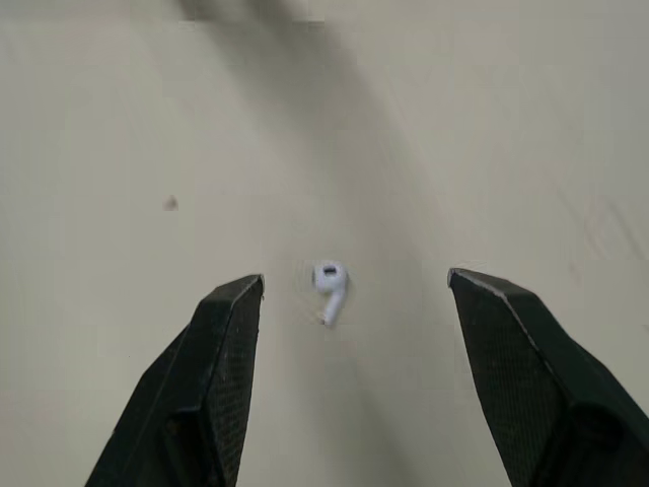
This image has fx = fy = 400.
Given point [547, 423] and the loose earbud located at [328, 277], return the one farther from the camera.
loose earbud located at [328, 277]
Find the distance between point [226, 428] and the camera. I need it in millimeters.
67
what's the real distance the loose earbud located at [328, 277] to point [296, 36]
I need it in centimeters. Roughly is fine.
14
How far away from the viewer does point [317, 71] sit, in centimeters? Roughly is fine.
23
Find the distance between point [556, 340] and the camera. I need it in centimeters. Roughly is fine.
7
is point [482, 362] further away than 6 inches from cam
nope
